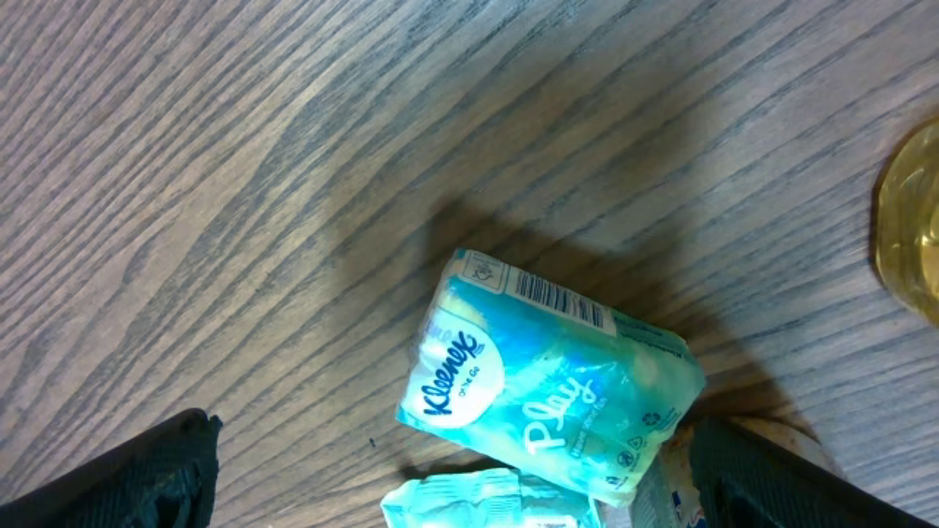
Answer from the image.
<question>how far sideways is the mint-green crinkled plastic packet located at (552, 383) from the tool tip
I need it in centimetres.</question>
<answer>2.3 right</answer>
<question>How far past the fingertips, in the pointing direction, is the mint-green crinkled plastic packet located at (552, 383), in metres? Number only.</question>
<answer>0.031</answer>
